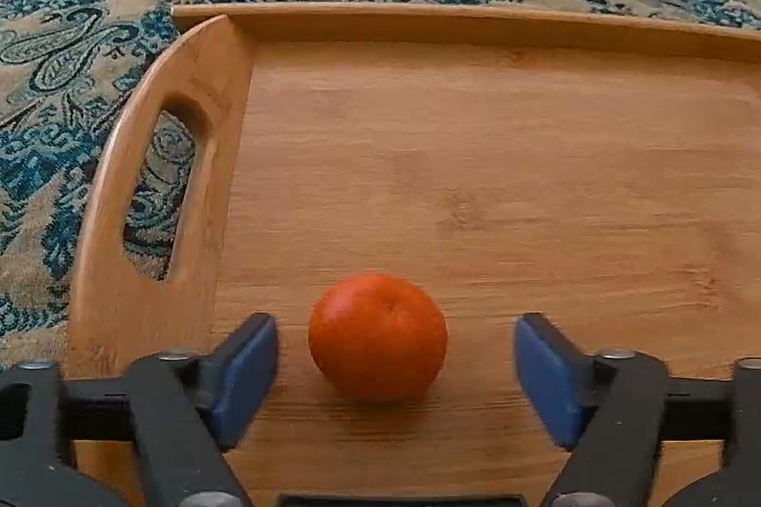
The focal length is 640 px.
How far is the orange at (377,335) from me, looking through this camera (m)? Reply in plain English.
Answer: Depth: 0.148 meters.
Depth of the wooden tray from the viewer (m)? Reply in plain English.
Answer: 0.234 meters.
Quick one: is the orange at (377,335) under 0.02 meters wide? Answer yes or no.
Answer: no
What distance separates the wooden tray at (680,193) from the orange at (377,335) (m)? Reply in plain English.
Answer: Roughly 0.147 meters in a straight line.
